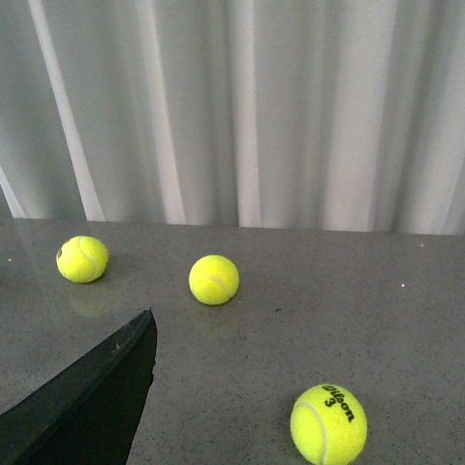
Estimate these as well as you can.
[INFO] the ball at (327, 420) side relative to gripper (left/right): Right.
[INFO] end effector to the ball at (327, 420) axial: 4.8 inches.
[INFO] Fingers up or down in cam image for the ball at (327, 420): Down.
